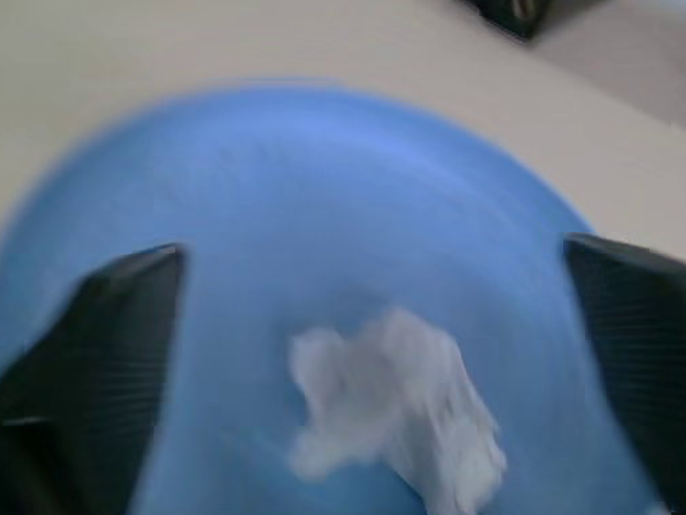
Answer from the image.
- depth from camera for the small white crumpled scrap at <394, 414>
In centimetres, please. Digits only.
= 15.8
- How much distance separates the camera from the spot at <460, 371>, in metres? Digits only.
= 0.165
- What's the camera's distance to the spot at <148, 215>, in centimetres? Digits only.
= 17.9
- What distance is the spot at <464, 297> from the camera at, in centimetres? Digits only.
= 19.2
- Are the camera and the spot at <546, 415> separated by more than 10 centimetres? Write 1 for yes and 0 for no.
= 1
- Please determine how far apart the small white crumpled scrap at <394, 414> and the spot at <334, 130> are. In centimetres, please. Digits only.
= 12.1
